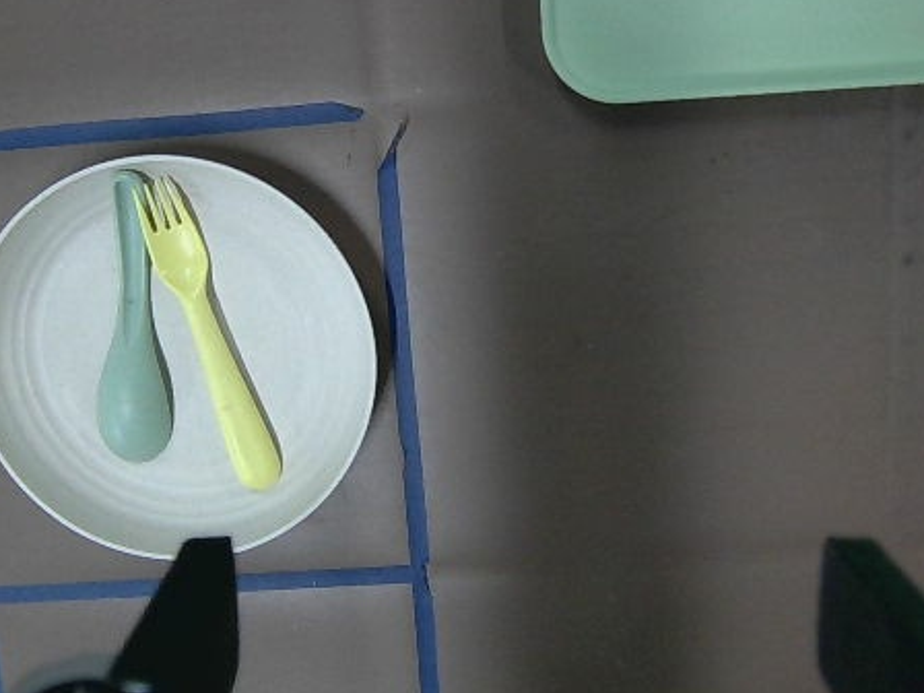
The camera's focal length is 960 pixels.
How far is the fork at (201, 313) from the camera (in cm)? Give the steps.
Real size: about 16.2 cm
Edge pixels: (152, 182), (266, 487)
Size in the image = sqrt((266 - 152)^2 + (487 - 182)^2) = 326 px
Depth = focal length * real size / size in the image = 960 * 16.2 / 326 = 47.7 cm
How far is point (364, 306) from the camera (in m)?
0.456
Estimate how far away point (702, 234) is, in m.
0.455
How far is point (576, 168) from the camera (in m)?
0.452
